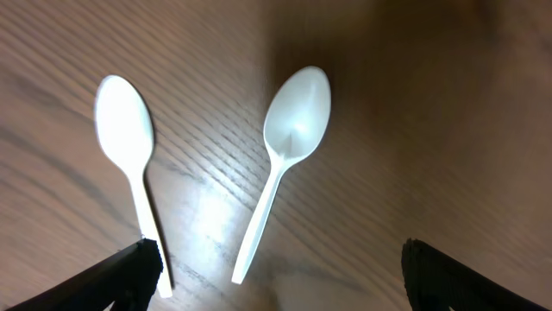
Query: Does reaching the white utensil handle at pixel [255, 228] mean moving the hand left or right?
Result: Left.
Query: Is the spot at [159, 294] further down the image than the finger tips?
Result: Yes.
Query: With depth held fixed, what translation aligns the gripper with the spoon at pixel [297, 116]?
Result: 0.5 inches right; 0.7 inches up.
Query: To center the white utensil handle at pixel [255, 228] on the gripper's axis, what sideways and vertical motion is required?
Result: 0.6 inches left; 2.6 inches down.
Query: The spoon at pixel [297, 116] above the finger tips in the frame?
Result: Yes.
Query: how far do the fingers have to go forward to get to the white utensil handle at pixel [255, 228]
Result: Approximately 3.6 inches.
